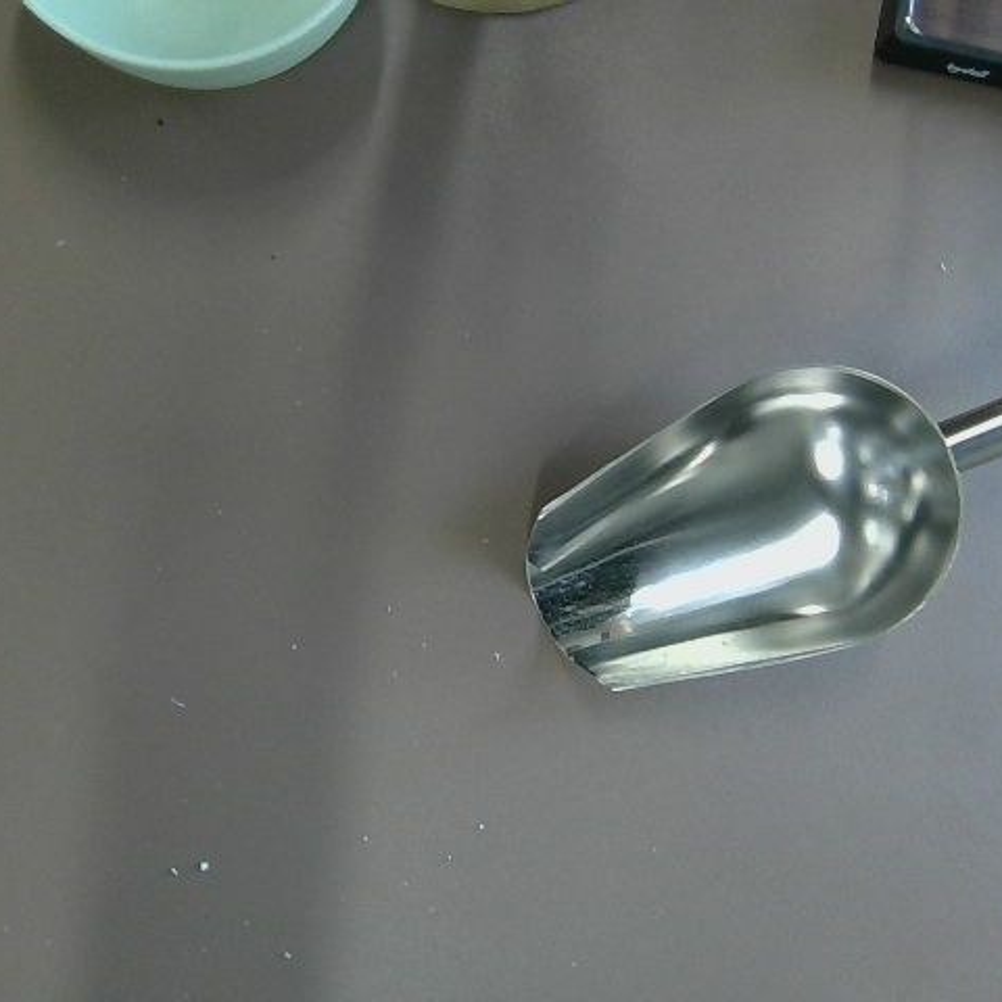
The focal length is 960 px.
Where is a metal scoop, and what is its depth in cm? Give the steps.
Position in the image: (762, 525)
Edge pixels: (823, 367), (876, 633)
Apparent span = √((876 − 823)² + (633 − 367)²) = 271 px
Actual span ≈ 9.6 cm
Depth = focal length × actual span ÷ apparent span = 960 × 9.6 ÷ 271 = 34.0 cm
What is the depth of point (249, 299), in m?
0.36
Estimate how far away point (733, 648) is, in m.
0.35
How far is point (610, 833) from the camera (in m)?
0.36
